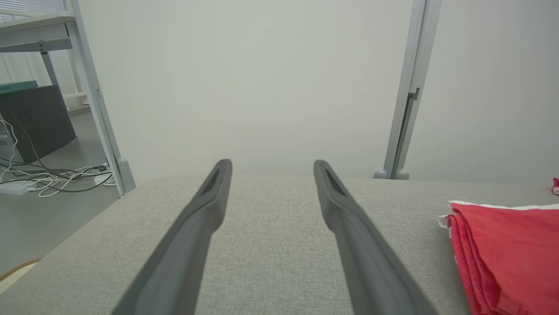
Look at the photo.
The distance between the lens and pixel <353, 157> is 711 mm.
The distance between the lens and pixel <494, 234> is 208 mm.
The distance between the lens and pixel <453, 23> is 534 mm.
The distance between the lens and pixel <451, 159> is 678 mm.
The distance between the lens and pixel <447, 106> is 616 mm.
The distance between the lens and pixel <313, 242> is 273 mm.
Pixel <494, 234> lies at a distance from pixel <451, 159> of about 580 mm.
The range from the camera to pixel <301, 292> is 215 mm.
